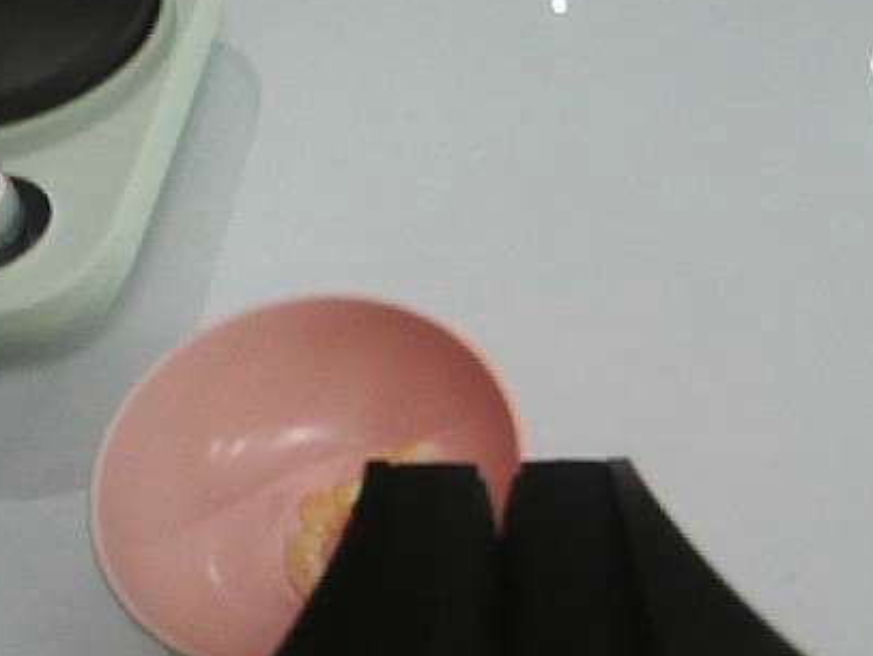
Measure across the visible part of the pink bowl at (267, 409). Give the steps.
Actual size ≈ 13.3 cm
Edges: (108, 579), (470, 346)
Size in the image = √((470 - 108)² + (579 - 346)²) = 431 px
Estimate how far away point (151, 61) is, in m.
0.452
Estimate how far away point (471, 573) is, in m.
0.091
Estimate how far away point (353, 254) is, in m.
0.462
